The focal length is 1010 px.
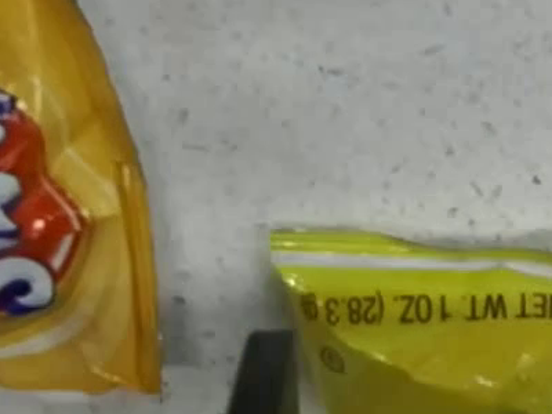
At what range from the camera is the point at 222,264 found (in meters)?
0.219

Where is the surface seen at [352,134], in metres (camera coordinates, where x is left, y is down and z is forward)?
(-0.016, -0.015, 0.205)

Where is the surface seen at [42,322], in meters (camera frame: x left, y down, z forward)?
(0.044, 0.022, 0.195)

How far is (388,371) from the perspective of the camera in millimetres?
196

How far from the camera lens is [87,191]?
0.186 meters

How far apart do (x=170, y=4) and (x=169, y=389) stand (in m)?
0.088

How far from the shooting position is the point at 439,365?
194 millimetres

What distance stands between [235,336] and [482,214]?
61mm

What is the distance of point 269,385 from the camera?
13.6 centimetres

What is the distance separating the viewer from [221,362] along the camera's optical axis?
0.229 metres

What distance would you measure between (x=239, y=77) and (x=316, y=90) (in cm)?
1.5

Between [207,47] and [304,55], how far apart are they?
19 millimetres

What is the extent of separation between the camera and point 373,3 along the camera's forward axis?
0.194 metres

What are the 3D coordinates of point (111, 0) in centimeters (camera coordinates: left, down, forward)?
(3.1, -3.9, 19.8)

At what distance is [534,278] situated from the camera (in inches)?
7.53

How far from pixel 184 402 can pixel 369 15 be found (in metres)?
0.098

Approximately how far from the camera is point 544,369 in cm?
19.1
